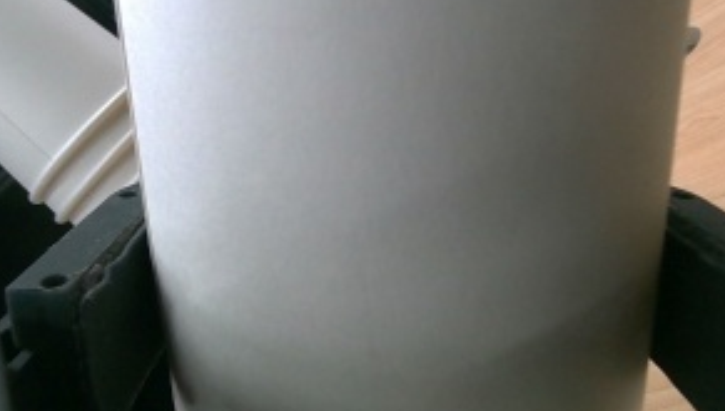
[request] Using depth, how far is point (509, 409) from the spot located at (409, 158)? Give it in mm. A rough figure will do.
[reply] About 35 mm.
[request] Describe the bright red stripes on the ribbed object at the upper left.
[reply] The ribbed object at the upper left has no red stripes; it is off-white with raised ridges of a similar colour.
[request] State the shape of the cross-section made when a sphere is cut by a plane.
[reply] Any plane that cuts through a sphere makes a circular cross-section.
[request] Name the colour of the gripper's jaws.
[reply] Dark grey or black.
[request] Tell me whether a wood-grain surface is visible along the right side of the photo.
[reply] Yes, it is.
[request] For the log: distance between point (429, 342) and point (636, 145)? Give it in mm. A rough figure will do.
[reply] About 32 mm.
